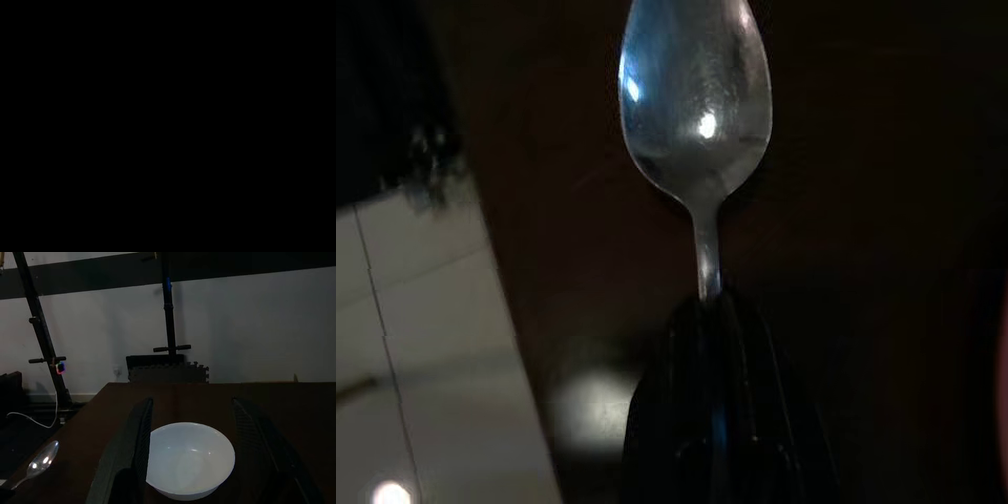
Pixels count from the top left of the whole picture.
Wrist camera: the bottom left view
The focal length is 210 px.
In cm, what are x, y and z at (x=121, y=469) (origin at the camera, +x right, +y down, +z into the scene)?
(-1.5, 2.9, 6.4)

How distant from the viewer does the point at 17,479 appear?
1.038 feet

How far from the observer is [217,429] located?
0.41 m

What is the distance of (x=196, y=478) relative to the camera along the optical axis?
29.9 centimetres

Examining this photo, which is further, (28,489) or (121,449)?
(28,489)

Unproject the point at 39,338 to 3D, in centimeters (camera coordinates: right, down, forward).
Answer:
(-80.3, -22.2, 129.1)

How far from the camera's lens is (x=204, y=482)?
0.29 metres

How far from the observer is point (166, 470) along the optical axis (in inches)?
12.33

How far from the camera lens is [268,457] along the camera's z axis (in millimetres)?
70

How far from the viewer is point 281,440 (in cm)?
7.4

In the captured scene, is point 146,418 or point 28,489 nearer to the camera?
point 146,418

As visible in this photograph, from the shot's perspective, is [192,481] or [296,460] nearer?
[296,460]

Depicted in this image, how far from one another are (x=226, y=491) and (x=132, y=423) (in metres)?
0.26

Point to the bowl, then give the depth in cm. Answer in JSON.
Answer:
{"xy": [190, 459], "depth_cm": 33.3}

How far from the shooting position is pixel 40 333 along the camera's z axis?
4.207 ft

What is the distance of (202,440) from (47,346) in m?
1.31

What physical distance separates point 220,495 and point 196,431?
0.331ft

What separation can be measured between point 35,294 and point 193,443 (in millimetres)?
1352
